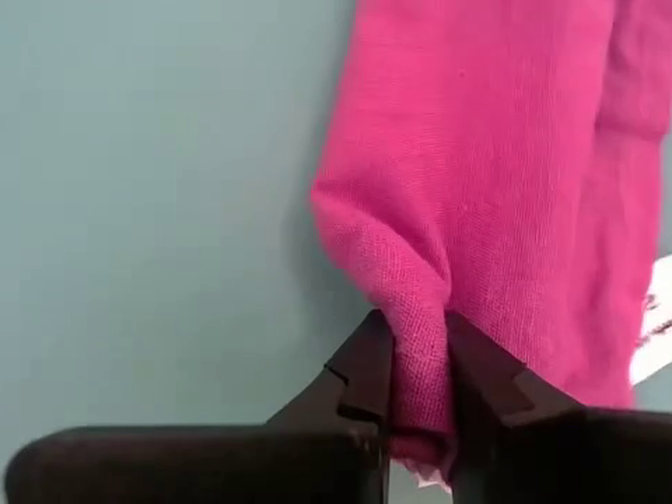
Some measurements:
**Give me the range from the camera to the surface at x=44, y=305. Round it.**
0.14 m

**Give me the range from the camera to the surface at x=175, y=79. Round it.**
0.16 m

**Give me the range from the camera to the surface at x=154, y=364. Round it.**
0.15 m

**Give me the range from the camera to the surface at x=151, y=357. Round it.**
0.15 m

